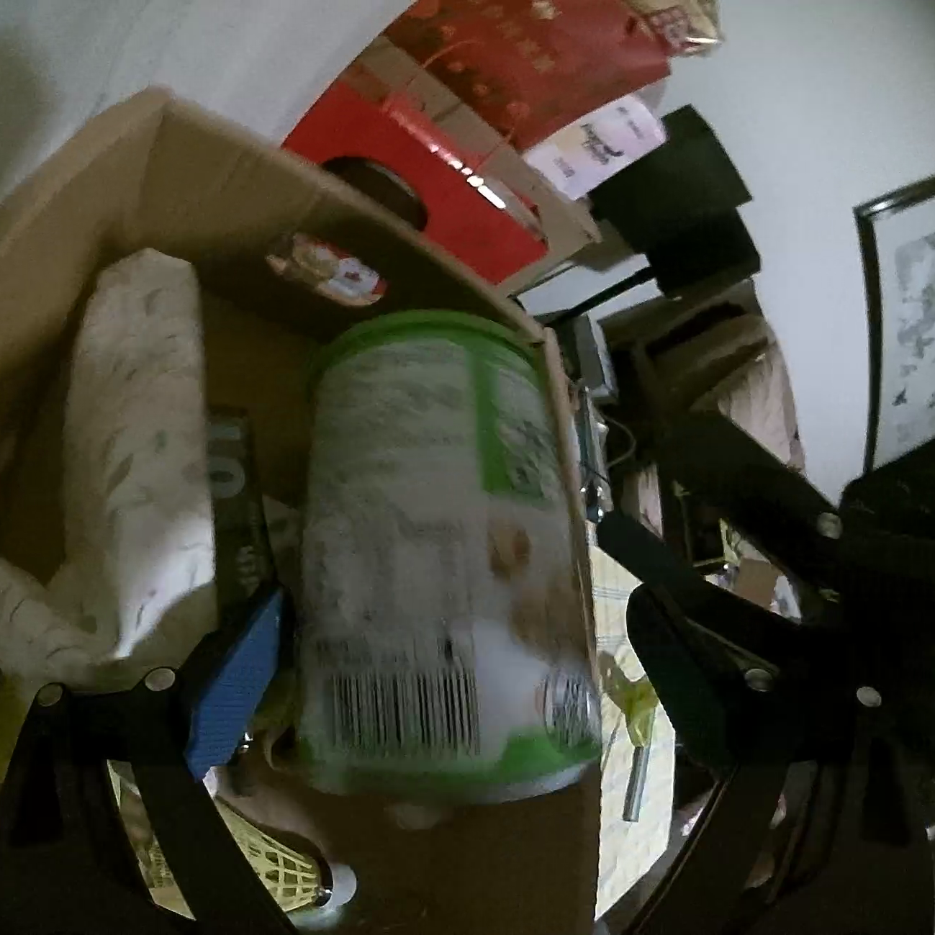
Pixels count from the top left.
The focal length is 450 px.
> How far into the scene is the cardboard box at column 158, row 173, counting from the camera (centimeters)?
About 11.8 centimetres
> How far into the scene is the can, counting from the camera (centimeters)?
About 8.9 centimetres
> Looking at the can, how wide is it (centimeters)?
About 7.4 centimetres
